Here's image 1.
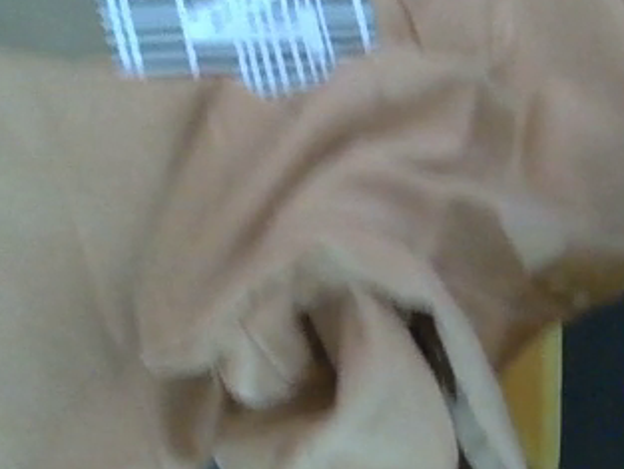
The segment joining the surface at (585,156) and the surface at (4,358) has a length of 0.181 m.
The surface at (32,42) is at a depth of 0.185 m.
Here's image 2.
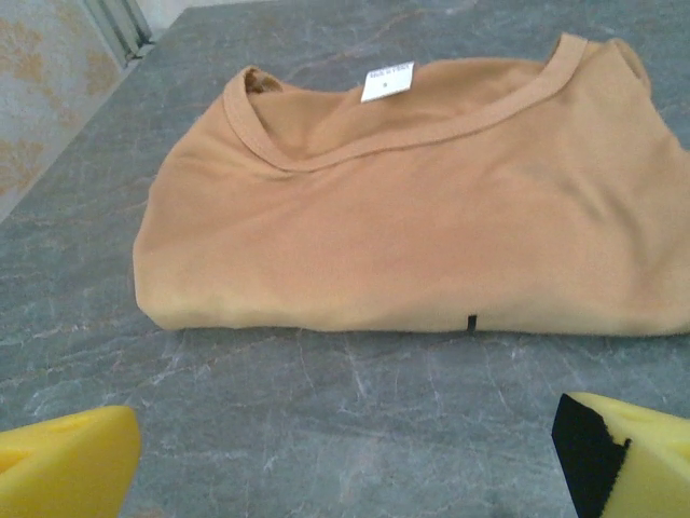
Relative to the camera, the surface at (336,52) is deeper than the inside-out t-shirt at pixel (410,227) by 0.159 m.
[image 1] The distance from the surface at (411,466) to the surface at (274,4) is 0.124 m.
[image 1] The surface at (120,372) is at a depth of 0.180 m.
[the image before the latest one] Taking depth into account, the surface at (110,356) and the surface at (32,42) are 0.071 m apart.
